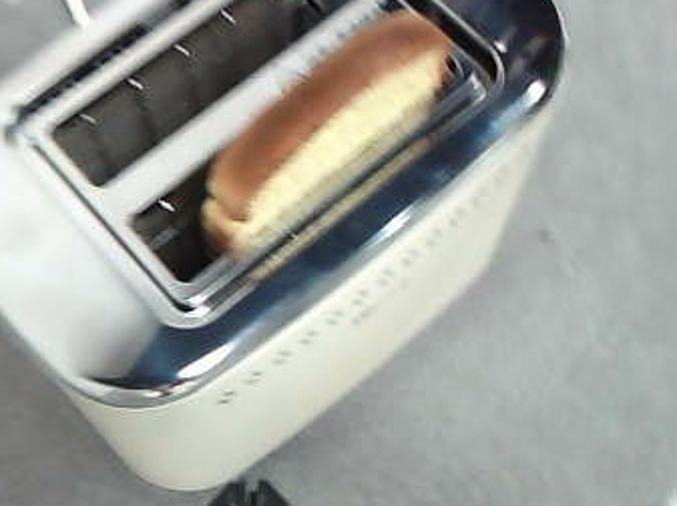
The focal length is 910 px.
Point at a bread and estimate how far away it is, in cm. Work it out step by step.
Pixel: (378, 85)
Edge pixels: (202, 230), (443, 32)
Size in pixels = sqrt((443 - 202)^2 + (230 - 32)^2) = 312 px
True size ≈ 11.2 cm
Depth = focal length * true size / size in pixels = 910 * 11.2 / 312 = 32.7 cm
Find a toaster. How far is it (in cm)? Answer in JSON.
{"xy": [195, 354], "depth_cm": 32.0}
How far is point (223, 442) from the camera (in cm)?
40.2
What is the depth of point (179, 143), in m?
0.35
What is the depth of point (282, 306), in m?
0.33
